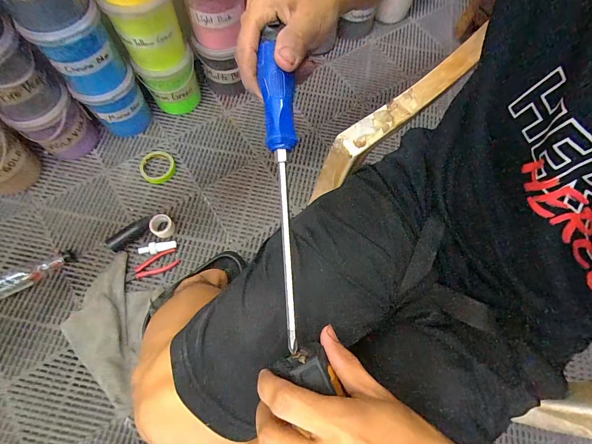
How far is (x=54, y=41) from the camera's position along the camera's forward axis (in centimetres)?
65.2

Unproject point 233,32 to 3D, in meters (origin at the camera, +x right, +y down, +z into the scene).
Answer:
(-0.162, -0.491, 0.804)

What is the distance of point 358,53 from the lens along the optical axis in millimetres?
1059

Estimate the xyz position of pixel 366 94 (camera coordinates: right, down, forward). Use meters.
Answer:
(0.230, -0.415, 1.016)

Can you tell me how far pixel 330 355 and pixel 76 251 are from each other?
82.6 cm

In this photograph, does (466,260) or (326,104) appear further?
(326,104)

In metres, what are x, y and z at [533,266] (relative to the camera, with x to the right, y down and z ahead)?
(0.237, 0.045, 0.311)

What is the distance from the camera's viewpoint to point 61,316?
748 millimetres

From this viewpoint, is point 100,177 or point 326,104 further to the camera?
point 326,104

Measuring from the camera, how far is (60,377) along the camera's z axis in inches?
28.04

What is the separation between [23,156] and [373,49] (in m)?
1.101

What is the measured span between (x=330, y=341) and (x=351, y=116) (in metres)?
0.879

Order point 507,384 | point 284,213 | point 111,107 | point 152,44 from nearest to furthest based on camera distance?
point 284,213, point 507,384, point 152,44, point 111,107

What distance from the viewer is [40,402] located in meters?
0.690

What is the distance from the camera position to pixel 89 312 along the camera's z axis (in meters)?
0.737

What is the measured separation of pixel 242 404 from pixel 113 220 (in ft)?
2.503

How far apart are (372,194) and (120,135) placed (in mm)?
846

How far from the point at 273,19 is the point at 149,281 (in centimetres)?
71.8

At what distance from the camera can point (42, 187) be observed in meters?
0.864

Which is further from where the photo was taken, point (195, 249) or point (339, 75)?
point (339, 75)

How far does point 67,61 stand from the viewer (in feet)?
2.292

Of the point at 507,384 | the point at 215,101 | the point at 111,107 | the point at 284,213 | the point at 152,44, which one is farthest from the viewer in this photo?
the point at 215,101

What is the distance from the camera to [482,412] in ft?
1.017
